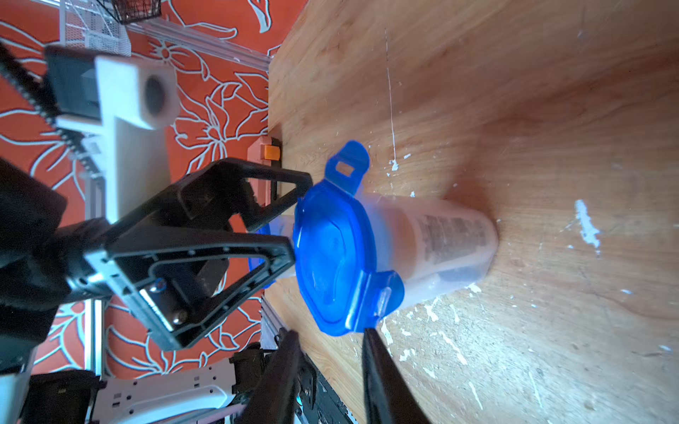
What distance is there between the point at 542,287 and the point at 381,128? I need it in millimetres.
229mm

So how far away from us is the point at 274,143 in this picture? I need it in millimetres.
648mm

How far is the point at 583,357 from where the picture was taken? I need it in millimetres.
151mm

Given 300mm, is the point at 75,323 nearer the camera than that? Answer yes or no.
No

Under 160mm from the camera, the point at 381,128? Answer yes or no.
No

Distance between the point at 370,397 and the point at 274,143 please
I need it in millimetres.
634mm

